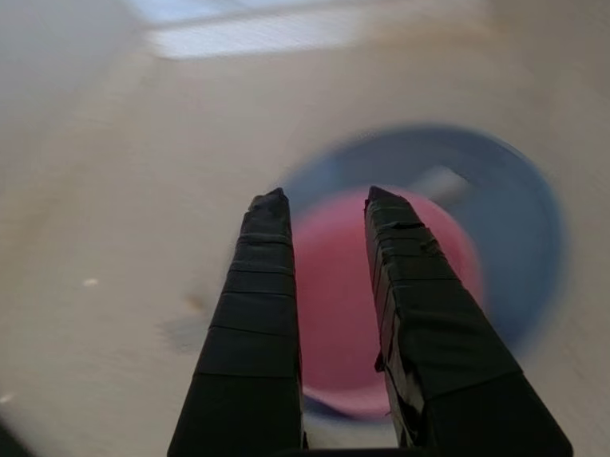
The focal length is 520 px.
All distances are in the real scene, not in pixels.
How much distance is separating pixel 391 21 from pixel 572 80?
175 mm

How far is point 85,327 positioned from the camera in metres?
0.429

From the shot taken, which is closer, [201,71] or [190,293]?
[190,293]

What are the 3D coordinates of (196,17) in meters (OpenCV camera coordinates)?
(-0.133, -0.255, 0.619)

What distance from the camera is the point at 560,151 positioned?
1.073 ft

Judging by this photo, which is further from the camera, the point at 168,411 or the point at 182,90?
the point at 182,90

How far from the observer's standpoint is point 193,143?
53.0cm

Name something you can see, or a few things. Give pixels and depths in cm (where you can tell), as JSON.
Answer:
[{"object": "pink bowl", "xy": [339, 318]}, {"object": "light-blue plate", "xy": [519, 254], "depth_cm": 29.3}, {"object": "pale utensil", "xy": [441, 183], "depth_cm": 34.6}]

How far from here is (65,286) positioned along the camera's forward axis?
47.8cm

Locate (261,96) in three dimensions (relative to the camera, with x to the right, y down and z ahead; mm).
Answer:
(-46, -134, 526)

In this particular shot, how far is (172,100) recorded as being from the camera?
2.001 ft

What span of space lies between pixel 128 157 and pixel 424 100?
0.335 m

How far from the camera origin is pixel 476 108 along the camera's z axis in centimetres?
38.1

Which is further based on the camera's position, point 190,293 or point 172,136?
point 172,136

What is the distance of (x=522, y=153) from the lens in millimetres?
334

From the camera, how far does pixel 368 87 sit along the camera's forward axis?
0.454 meters

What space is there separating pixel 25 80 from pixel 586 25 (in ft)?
1.856

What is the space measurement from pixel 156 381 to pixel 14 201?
352 millimetres
